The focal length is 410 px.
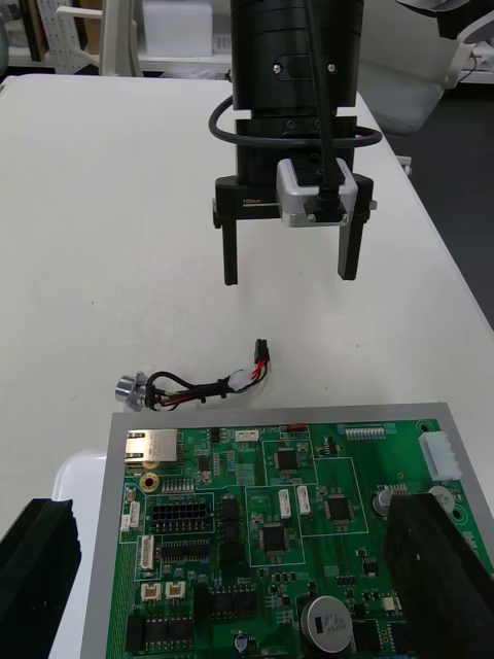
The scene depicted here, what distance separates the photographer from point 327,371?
0.432 metres

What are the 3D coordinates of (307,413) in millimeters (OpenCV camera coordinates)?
(35, 48, 224)

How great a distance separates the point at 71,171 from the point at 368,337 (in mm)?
496

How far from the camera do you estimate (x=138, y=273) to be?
1.615 feet

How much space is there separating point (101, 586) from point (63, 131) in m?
0.715

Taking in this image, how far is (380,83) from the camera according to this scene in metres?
1.513

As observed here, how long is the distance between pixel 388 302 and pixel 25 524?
464mm

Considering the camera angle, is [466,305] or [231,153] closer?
[466,305]

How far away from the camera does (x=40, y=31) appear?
227.3cm

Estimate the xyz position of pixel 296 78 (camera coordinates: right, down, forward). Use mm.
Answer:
(34, -158, 254)

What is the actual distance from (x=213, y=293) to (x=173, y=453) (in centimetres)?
30.6

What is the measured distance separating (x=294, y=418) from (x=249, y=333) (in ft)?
0.784

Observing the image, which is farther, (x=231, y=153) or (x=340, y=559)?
(x=231, y=153)

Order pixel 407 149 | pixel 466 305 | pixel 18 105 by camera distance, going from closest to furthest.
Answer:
1. pixel 466 305
2. pixel 18 105
3. pixel 407 149

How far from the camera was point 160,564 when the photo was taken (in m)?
0.175

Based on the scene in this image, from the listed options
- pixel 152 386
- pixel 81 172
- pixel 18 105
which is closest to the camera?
pixel 152 386

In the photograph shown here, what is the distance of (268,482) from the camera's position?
0.200m

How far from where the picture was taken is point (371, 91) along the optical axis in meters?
1.466

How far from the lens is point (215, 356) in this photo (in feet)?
1.423

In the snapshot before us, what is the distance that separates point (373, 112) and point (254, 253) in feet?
3.811

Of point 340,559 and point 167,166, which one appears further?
point 167,166

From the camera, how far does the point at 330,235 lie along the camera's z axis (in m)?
0.556

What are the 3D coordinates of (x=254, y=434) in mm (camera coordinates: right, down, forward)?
(6, 56, 212)
